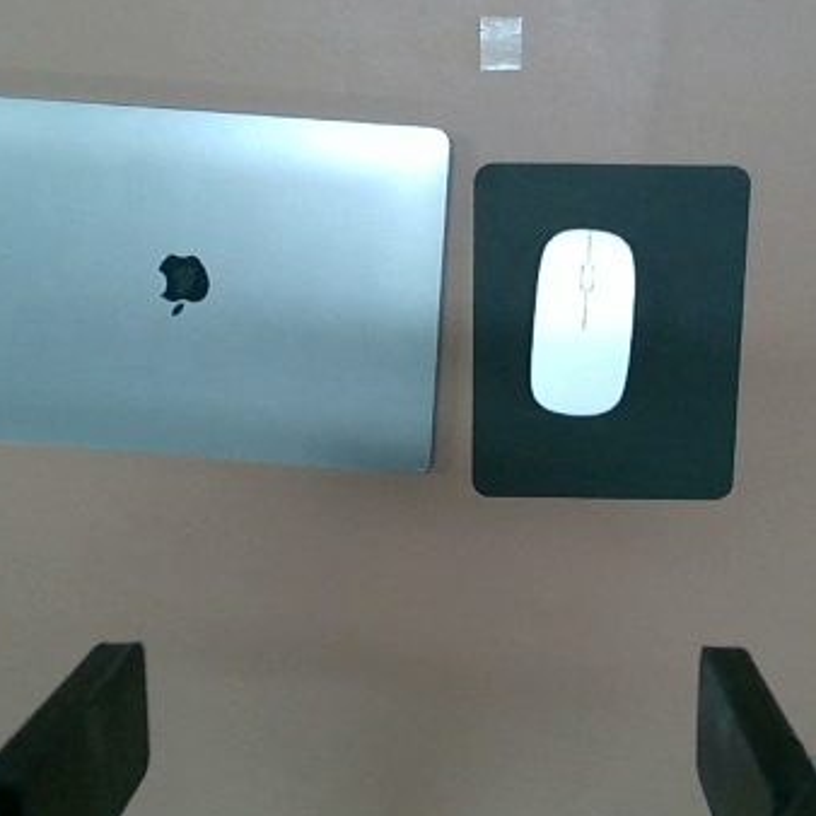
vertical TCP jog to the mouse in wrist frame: Up: 4.7 cm
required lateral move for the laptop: Left
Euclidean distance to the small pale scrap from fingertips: 44.2 cm
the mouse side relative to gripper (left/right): Right
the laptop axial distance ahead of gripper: 40.5 cm
